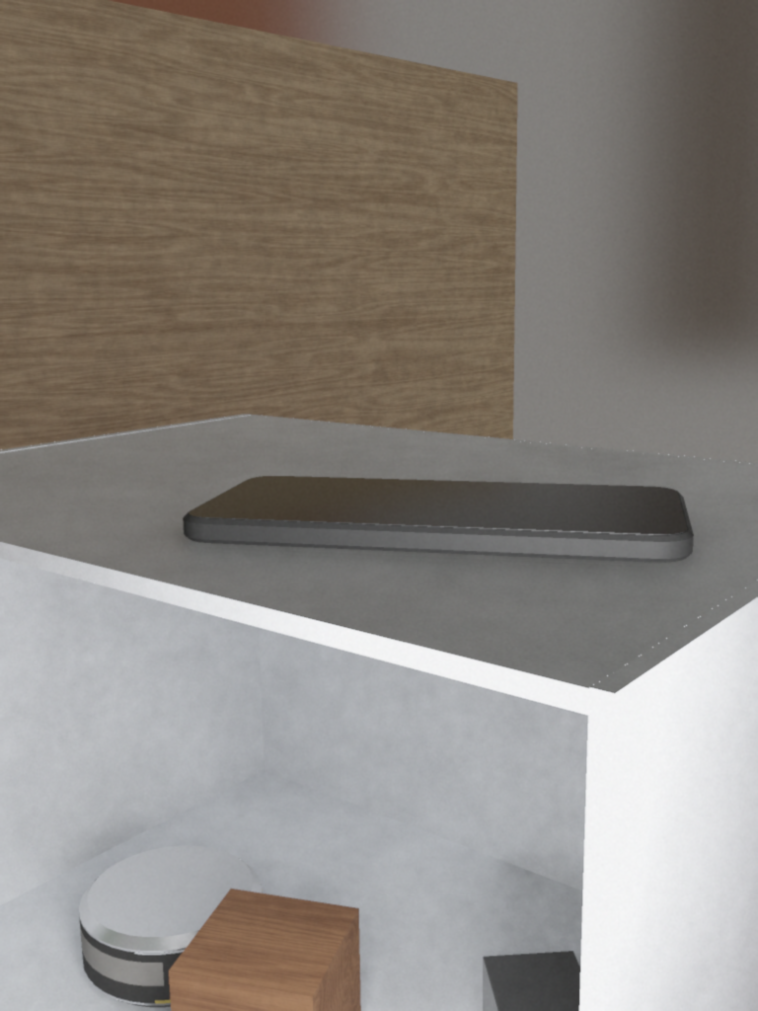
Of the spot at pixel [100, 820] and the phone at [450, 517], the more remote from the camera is the spot at pixel [100, 820].
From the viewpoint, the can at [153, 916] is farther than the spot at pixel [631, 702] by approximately 26.4 centimetres.
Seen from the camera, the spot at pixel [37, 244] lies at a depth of 365.8 centimetres.
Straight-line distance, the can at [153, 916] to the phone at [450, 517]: 26.6 centimetres.
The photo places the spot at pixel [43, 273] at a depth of 368.9 centimetres.
